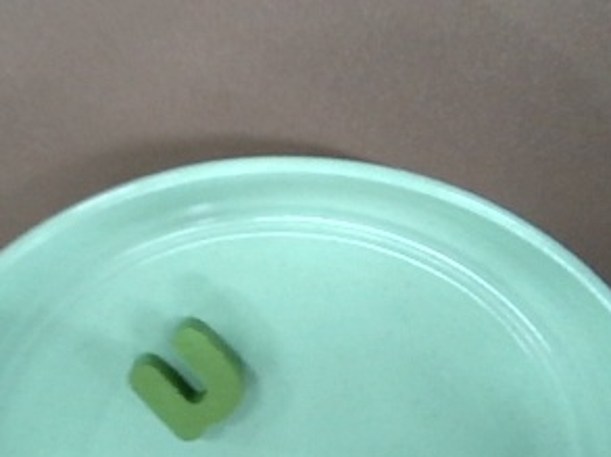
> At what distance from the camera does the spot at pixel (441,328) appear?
19.7 cm
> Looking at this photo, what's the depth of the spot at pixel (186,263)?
18.9 cm
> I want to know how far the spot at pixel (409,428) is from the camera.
20.5 cm
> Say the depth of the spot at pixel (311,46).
18.7 cm
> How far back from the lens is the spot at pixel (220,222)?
18.0 cm
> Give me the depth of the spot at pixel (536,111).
19.3 cm
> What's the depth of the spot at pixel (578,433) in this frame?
20.2 cm
